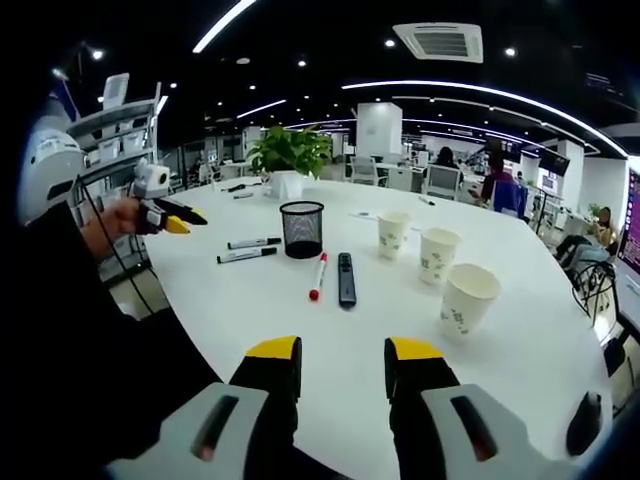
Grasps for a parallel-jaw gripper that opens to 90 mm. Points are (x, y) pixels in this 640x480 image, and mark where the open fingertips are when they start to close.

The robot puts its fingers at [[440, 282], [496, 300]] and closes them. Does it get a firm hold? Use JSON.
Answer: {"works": true}

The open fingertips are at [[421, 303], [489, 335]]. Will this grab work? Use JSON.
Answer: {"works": false, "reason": "slips"}

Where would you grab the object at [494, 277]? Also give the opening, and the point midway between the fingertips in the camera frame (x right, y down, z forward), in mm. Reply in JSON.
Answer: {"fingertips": [[436, 288], [496, 313]], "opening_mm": 90, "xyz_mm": [163, 70, 217]}

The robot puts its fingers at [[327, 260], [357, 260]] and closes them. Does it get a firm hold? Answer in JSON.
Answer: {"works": false, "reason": "off_balance"}

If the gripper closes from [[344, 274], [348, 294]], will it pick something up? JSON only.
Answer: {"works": false, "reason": "too_narrow"}

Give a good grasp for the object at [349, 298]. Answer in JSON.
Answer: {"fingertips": [[332, 278], [358, 278]]}

